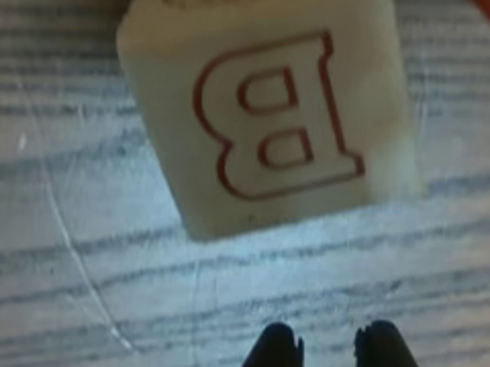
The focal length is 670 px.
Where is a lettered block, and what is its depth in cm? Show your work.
Location: (260, 33)
Opposite edges: (142, 111), (399, 54)
Size in the image = √((399 − 142)² + (111 − 54)²) = 263 px
True size ≈ 2.9 cm
Depth = focal length × true size / size in the image = 670 × 2.9 / 263 = 7.4 cm
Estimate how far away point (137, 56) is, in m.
0.07
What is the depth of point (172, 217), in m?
0.12
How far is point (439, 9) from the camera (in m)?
0.10
